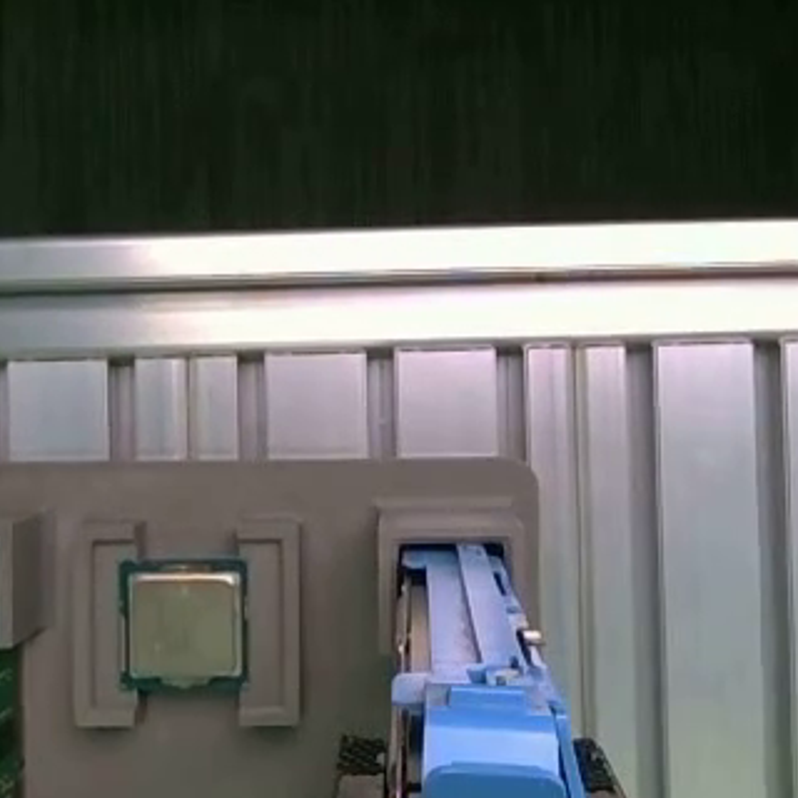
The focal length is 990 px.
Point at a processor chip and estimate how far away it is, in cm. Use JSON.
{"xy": [180, 607], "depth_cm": 27.9}
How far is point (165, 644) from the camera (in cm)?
27.9
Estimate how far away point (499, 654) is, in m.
0.175
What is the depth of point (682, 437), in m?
0.303
